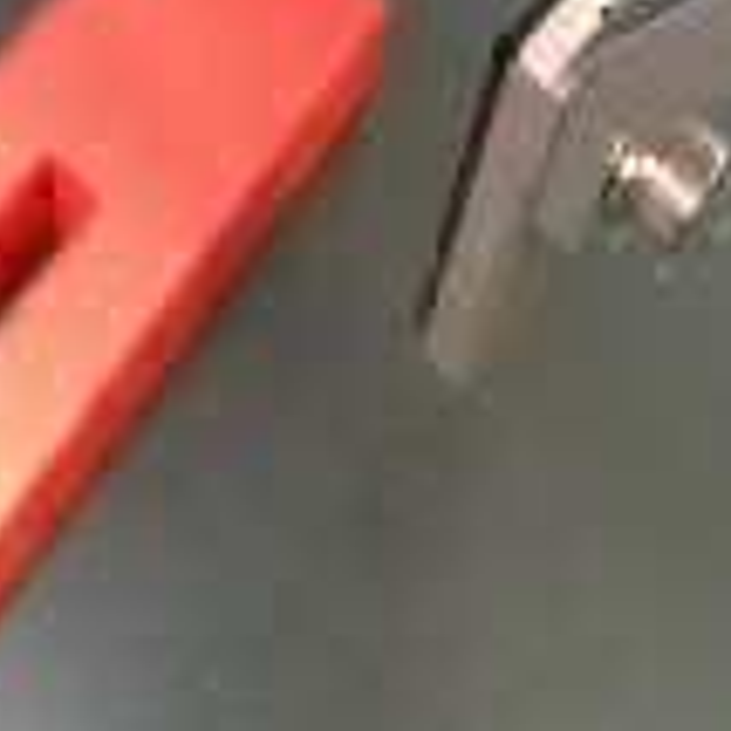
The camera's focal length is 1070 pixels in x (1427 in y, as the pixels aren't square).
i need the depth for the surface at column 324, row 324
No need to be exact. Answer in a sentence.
The depth of the surface at column 324, row 324 is 6 in.
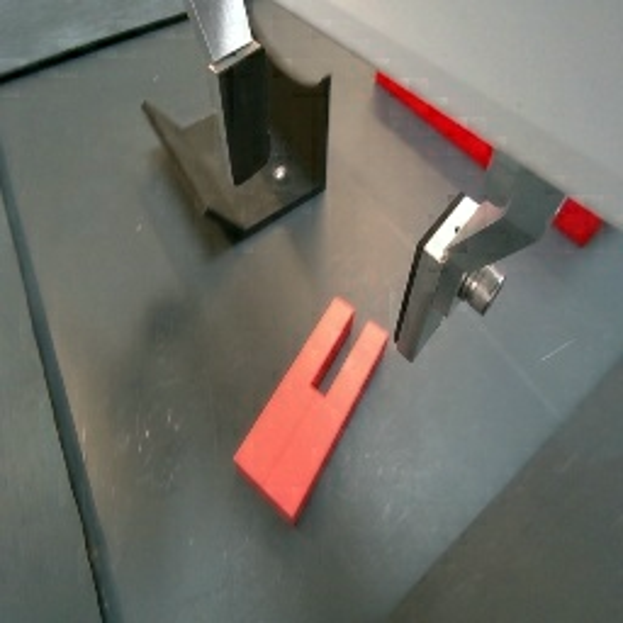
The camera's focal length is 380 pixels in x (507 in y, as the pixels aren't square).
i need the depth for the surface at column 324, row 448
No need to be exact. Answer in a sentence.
The depth of the surface at column 324, row 448 is 8 in.
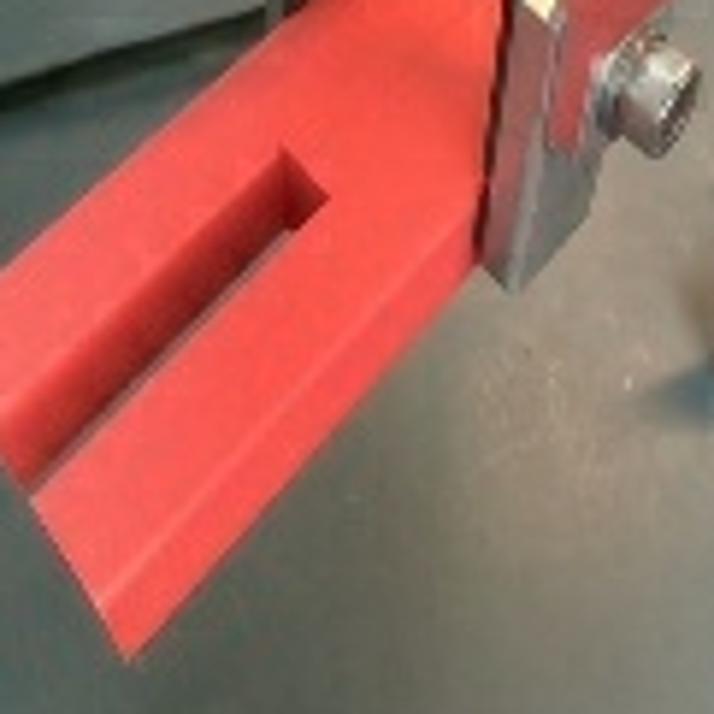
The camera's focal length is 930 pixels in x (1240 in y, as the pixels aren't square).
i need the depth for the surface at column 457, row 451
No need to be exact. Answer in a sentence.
The depth of the surface at column 457, row 451 is 9 in.
